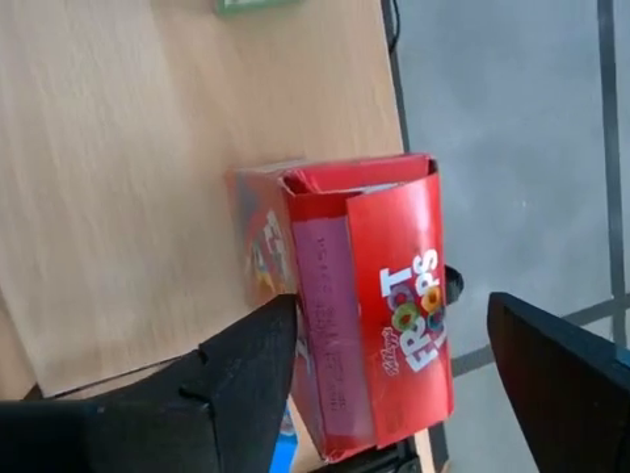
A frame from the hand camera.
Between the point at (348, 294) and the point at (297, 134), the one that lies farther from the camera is the point at (297, 134).
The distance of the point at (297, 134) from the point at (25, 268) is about 13 centimetres.
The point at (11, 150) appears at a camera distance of 19 centimetres.
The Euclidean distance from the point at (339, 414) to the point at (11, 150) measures 17 centimetres.
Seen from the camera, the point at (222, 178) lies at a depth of 21 centimetres.
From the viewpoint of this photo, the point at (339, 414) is 10 centimetres away.
